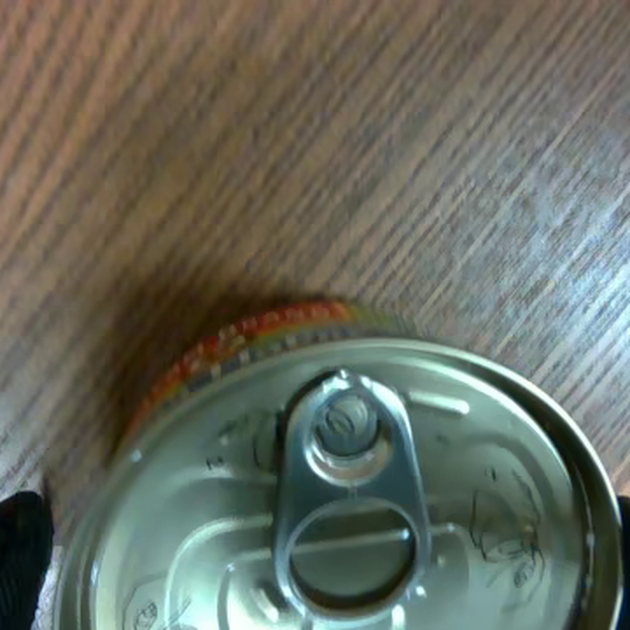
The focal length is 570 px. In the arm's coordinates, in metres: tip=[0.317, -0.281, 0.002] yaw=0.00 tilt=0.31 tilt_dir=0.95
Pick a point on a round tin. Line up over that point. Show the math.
Round tin: pixel (466, 534)
Where the gripper would land: (322, 521)
Error right in the picture: about 0.017 m
Error up in the picture: about 0.007 m (as if seen from straight overhead; perspective puts the point's pixel below the landing spot)
Picture right, in the arm's axes = (cos(yaw), sin(yaw)) = (cos(0.00), sin(0.00)) = (1.000, 0.000)
Picture up, in the arm's axes = (-sin(yaw), cos(yaw)) = (0.000, 1.000)
Move = error right * picture right + error up * picture up = 0.017 * (1.000, 0.000) + 0.007 * (0.000, 1.000) = (0.017, 0.007) m
Goal = tip + move = (0.317, -0.281) + (0.017, 0.007) = (0.334, -0.274) m
Length of the move = sqrt(0.017^2 + 0.007^2) = 0.018 m
Lined up before moving (within 0.02 m)? 0.018 < 0.02, so yes
